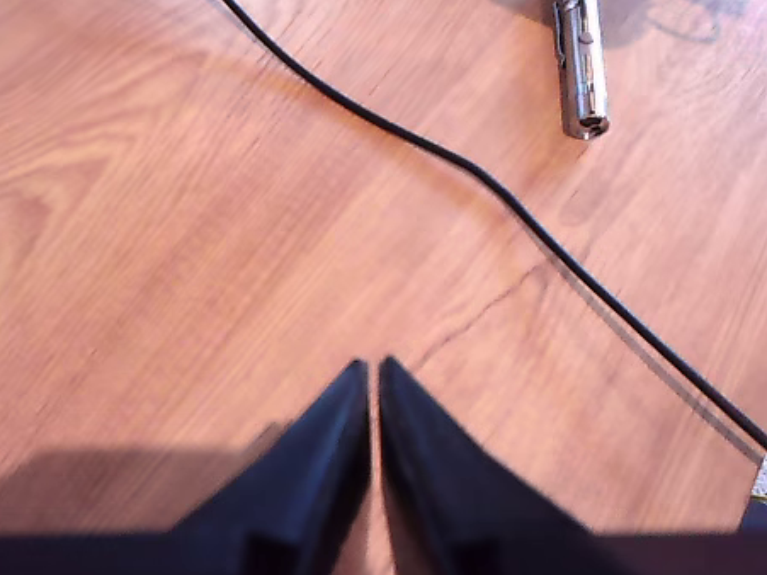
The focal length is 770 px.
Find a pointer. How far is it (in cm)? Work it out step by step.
Pixel: (577, 67)
Edge pixels: (557, 48), (603, 44)
Apparent size = √((603 − 557)² + (48 − 44)²) = 46 px
True size ≈ 2.2 cm
Depth = focal length × true size / apparent size = 770 × 2.2 / 46 = 36.8 cm
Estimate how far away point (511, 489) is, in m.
0.087
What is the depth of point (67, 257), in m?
0.300
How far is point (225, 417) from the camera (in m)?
0.270
